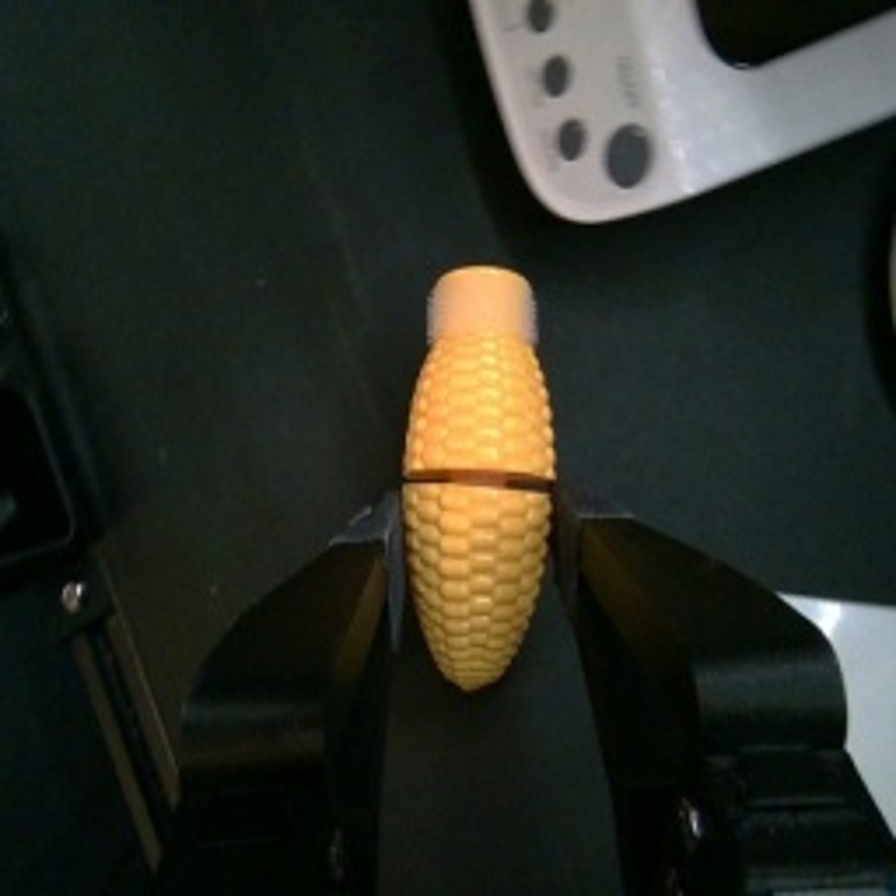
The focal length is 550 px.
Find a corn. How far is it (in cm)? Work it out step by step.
Position in the image: (481, 439)
Endpoints: (408, 473), (551, 482)
Apparent size = sqrt((551 - 408)**2 + (482 - 473)**2) = 143 px
Real size ~ 3.4 cm
Depth = focal length * real size / apparent size = 550 * 3.4 / 143 = 13.1 cm
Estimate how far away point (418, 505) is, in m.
0.13
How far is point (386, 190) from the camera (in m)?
0.19
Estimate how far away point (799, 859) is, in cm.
6.2
